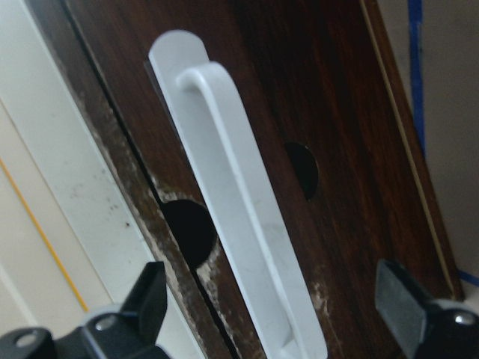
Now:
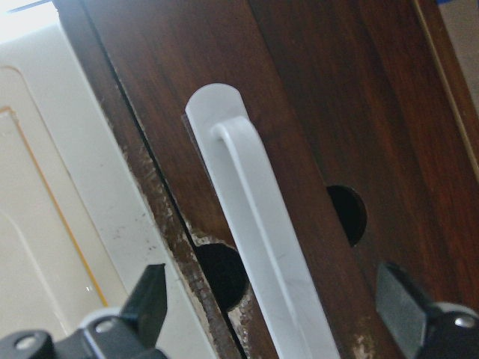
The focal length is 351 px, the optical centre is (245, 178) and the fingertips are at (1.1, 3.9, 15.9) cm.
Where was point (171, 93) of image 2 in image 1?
[131, 36]
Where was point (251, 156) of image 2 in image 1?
[229, 103]
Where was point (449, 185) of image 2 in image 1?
[382, 145]
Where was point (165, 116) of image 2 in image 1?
[126, 62]
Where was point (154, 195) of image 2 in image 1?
[116, 148]
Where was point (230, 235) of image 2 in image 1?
[198, 191]
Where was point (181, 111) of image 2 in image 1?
[143, 57]
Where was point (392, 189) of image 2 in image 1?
[338, 147]
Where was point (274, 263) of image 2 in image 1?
[250, 210]
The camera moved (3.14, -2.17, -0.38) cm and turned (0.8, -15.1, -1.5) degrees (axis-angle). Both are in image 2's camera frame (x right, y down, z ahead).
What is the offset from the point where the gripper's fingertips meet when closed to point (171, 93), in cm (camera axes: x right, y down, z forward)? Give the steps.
Same point in image 1: (131, 36)
Lens distortion: small
With the camera's turn undone = (131, 36) rotated by (-0.8, 15.1, 1.5) degrees = (231, 46)
Disparity in x = 231 - 171 = 60 px
Pixels from centre = 231 - 245 = -14 px
Depth = (focal length × move right - pixels from centre × move ahead) / disparity = (351 × 3.14 - (-14) × (-0.38)) / 60 = (1102.14 - 5.32) / 60 = 1096.82 / 60 = 18.3 cm
Right of the camera = (x - centre x) × depth / focal length = (171 - 245) × 18.3 / 351 = -3.9 cm
Down from the camera = (y - centre y) × depth / focal length = (93 - 178) × 18.3 / 351 = -4.4 cm
Offset = (right, down, depth) - fingertips = (-3.9, -4.4, 18.3) - (1.1, 3.9, 15.9) = (-5.0, -8.3, 2.4) cm
Between the fingers? no
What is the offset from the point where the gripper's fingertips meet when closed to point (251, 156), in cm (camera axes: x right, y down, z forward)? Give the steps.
Same point in image 1: (229, 103)
Lens distortion: small
With the camera's turn undone = (229, 103) rotated by (-0.8, 15.1, 1.5) degrees = (325, 107)
Disparity in x = 325 - 251 = 74 px
Pixels from centre = 325 - 245 = 80 px
Depth = (focal length × move right - pixels from centre × move ahead) / disparity = (351 × 3.14 - 80 × (-0.38)) / 74 = (1102.14 - (-30.4)) / 74 = 1132.54 / 74 = 15.3 cm
Right of the camera = (x - centre x) × depth / focal length = (251 - 245) × 15.3 / 351 = 0.3 cm
Down from the camera = (y - centre y) × depth / focal length = (156 - 178) × 15.3 / 351 = -1.0 cm
Offset = (right, down, depth) - fingertips = (0.3, -1.0, 15.3) - (1.1, 3.9, 15.9) = (-0.8, -4.9, -0.6) cm
Between the fingers? no
